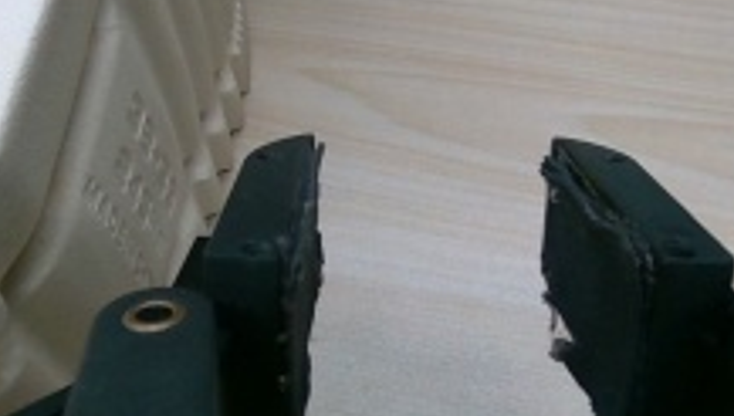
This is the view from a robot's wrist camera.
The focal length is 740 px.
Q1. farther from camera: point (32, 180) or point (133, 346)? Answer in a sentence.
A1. Of point (32, 180) and point (133, 346), the more remote from the camera is point (32, 180).

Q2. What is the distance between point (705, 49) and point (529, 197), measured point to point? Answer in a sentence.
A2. A straight line from point (705, 49) to point (529, 197) would be 9.1 centimeters long.

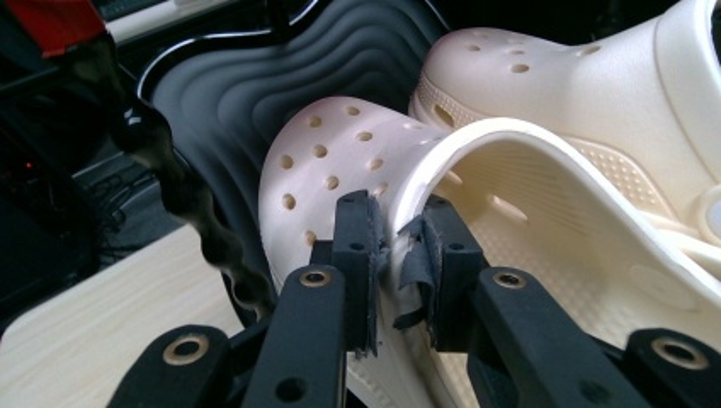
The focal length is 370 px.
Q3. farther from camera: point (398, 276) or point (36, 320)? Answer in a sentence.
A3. Of point (398, 276) and point (36, 320), the more remote from the camera is point (36, 320).

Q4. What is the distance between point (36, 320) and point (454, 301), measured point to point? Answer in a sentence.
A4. A straight line from point (36, 320) to point (454, 301) would be 54.4 centimeters long.

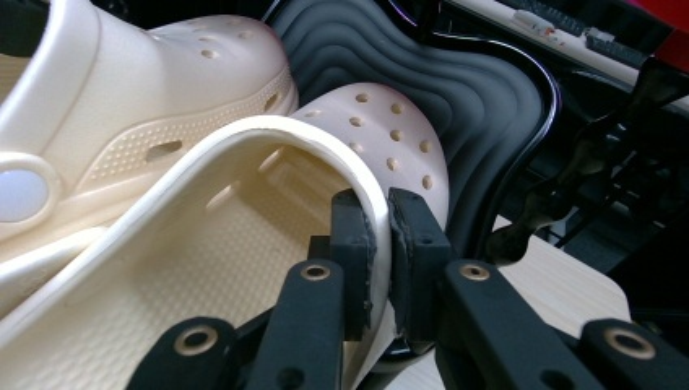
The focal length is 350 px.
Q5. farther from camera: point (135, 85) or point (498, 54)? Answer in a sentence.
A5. Of point (135, 85) and point (498, 54), the more remote from the camera is point (498, 54).

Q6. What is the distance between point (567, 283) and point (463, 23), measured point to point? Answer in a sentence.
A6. A straight line from point (567, 283) to point (463, 23) would be 93.6 centimeters long.

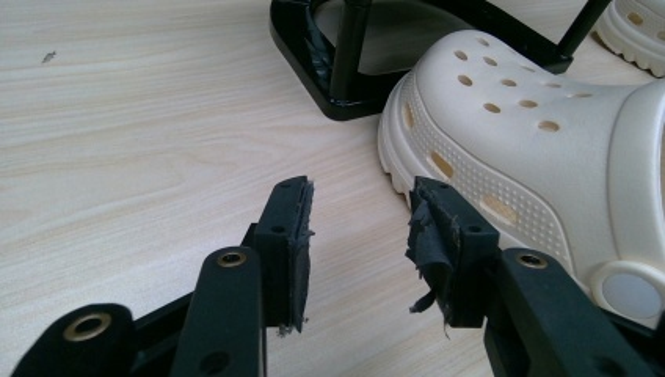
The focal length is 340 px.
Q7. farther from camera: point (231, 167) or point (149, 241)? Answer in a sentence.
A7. Of point (231, 167) and point (149, 241), the more remote from the camera is point (231, 167).

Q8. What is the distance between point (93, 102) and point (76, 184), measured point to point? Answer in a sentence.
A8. A straight line from point (93, 102) to point (76, 184) would be 7.0 centimeters long.

